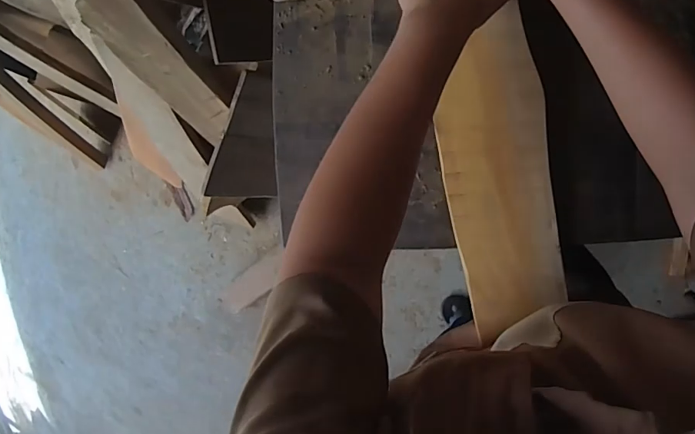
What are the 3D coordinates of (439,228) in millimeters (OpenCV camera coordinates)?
(95, 13, 484)

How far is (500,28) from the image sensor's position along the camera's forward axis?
15.46 inches

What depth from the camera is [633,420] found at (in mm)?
164

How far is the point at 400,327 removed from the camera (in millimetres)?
1336

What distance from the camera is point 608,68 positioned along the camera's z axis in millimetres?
281

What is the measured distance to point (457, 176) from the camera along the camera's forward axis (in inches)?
17.68

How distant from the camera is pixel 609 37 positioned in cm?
26.9

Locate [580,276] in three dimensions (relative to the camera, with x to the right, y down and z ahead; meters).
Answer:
(0.280, 0.079, 0.524)

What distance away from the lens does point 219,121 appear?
0.923 meters

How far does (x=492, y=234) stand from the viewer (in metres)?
0.455

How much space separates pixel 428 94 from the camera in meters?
0.323

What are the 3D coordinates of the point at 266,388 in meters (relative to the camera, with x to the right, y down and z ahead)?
(-0.048, 0.094, 0.247)
